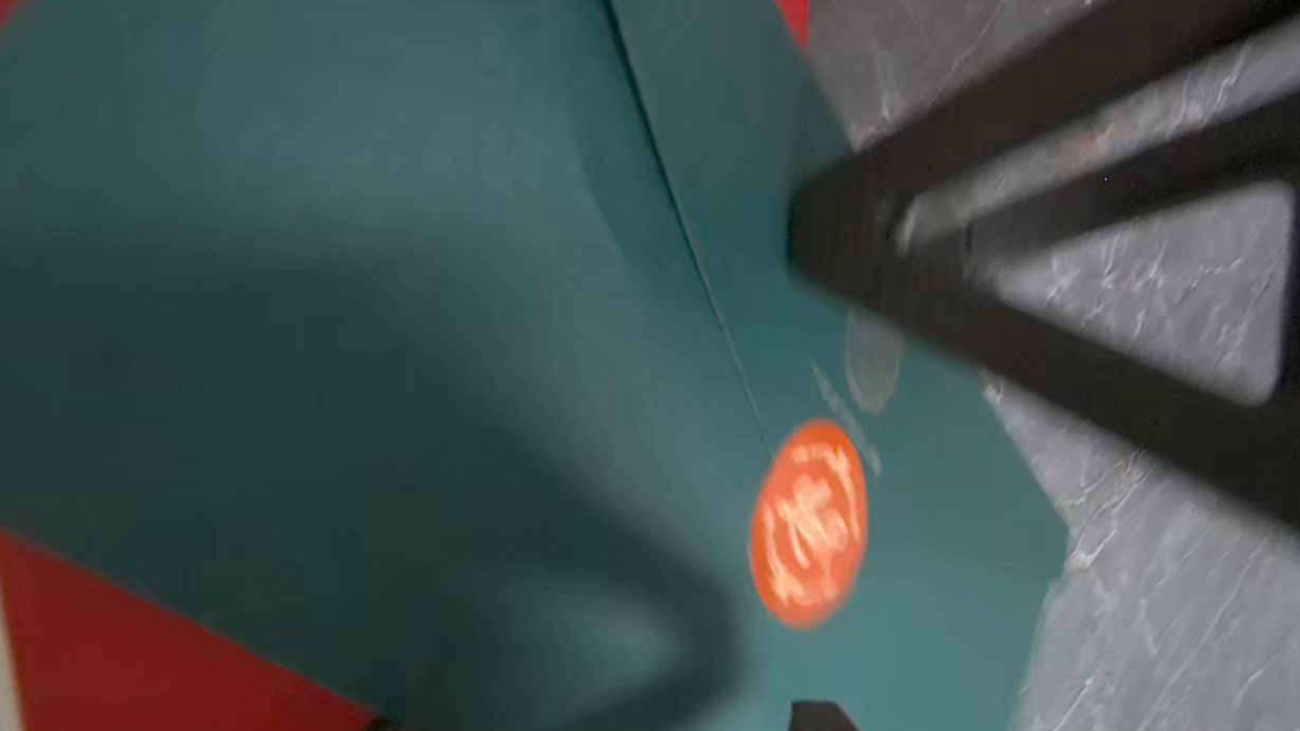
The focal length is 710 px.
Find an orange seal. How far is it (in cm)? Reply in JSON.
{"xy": [808, 534], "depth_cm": 13.0}
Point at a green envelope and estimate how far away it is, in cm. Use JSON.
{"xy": [309, 284], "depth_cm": 8.3}
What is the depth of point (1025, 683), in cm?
17.8
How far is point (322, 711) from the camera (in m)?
0.089
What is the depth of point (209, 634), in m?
0.082
